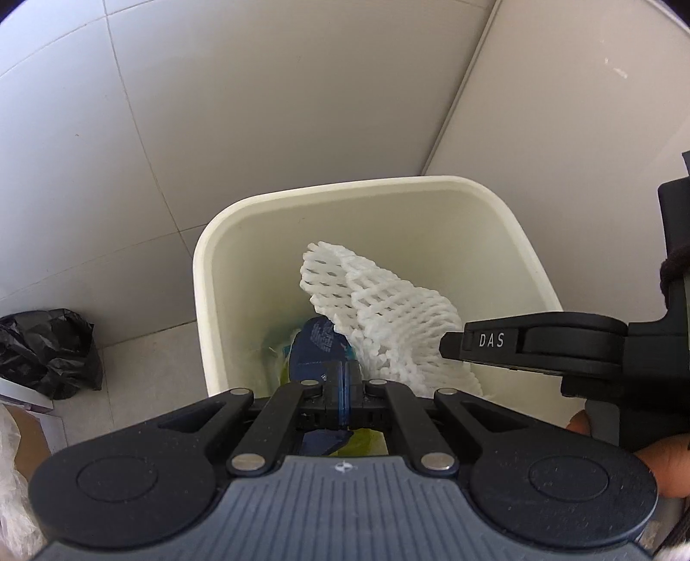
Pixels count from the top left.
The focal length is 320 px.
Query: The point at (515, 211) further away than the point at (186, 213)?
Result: no
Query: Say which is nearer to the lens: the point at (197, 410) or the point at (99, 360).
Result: The point at (197, 410) and the point at (99, 360) differ in depth, and the closer of them is the point at (197, 410).
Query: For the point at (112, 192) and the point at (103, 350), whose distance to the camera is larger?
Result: Looking at the point at (112, 192) and the point at (103, 350), the one further back is the point at (103, 350).
